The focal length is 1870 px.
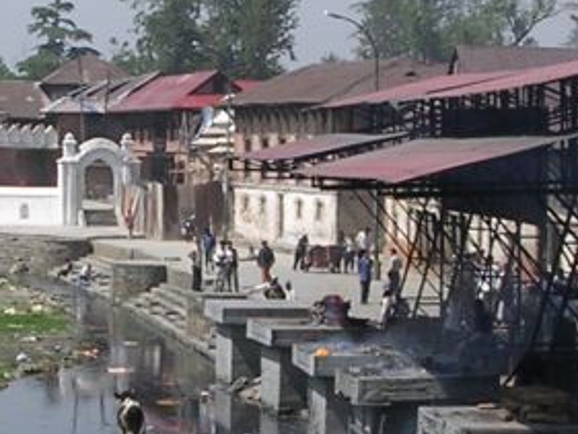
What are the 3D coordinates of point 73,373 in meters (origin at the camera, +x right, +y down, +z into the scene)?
(-5.20, 3.76, 44.80)

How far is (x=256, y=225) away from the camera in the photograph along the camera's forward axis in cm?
6937

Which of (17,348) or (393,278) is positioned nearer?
(393,278)

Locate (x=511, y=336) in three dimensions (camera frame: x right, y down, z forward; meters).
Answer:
(3.52, 1.89, 29.74)

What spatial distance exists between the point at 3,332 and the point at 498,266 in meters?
14.5

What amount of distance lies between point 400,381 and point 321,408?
4979 mm

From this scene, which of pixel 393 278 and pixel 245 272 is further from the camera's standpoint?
pixel 245 272

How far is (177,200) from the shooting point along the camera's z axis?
73.8 m

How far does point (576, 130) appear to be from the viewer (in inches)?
1053

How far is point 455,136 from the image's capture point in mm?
32637

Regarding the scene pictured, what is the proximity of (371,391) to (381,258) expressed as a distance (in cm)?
2614

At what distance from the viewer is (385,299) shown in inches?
1663

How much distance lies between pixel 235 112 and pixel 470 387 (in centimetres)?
5070

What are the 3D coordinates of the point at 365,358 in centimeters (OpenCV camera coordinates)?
(131, 244, 3210)

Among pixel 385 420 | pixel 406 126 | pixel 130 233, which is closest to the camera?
pixel 385 420

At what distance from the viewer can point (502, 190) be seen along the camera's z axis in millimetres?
25454

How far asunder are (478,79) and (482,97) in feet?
9.11

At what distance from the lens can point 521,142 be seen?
26152mm

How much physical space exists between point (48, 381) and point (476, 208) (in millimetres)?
16618

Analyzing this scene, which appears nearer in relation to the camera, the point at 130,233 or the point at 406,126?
the point at 406,126

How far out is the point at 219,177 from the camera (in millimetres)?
76288

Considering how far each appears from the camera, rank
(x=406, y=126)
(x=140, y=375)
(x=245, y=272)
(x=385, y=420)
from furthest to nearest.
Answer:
(x=245, y=272) → (x=140, y=375) → (x=406, y=126) → (x=385, y=420)

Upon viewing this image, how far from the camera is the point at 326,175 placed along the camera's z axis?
2900cm
